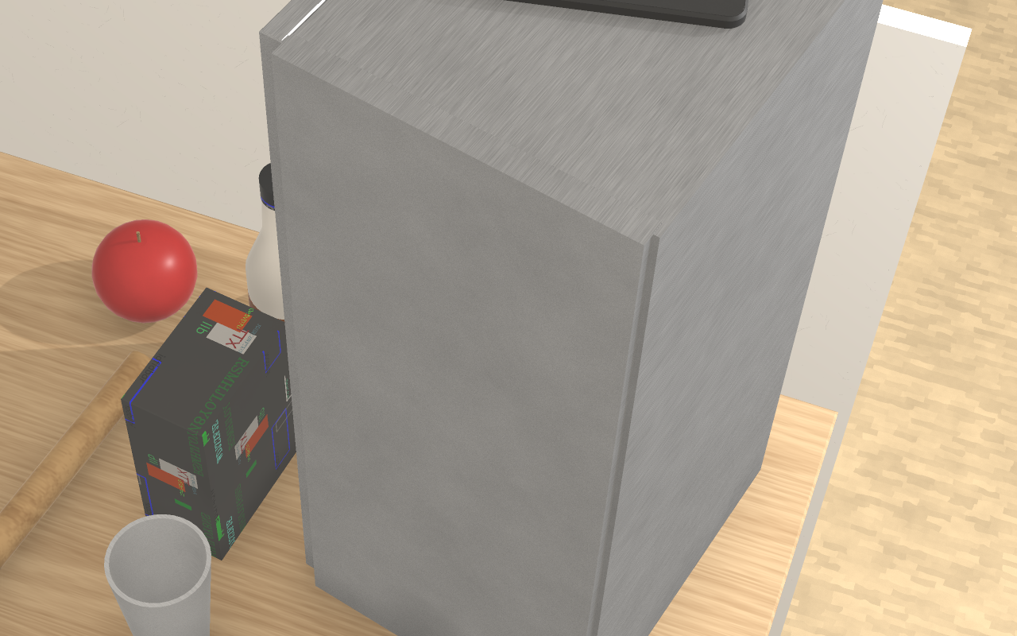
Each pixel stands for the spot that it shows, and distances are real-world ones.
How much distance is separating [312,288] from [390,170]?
0.477 ft

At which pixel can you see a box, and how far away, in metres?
[213,418], 1.273 metres

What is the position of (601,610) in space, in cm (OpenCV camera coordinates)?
(5.6, 17.4, 118.8)

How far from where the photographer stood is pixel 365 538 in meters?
1.28

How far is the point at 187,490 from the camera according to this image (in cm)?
133.4

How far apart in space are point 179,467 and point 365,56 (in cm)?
44.3

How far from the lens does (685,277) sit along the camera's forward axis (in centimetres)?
97.9

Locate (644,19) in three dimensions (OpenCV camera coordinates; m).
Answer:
(0.067, -0.147, 0.984)

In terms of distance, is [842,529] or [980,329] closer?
[842,529]

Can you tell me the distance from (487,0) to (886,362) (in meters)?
1.67

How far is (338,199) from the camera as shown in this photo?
1018 millimetres

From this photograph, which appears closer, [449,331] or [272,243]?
[449,331]

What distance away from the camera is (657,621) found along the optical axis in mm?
1375

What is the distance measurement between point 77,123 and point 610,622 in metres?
0.93

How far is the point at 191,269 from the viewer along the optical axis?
1.49 metres

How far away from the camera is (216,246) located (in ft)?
5.11

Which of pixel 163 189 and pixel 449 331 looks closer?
pixel 449 331

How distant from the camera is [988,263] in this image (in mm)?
2665
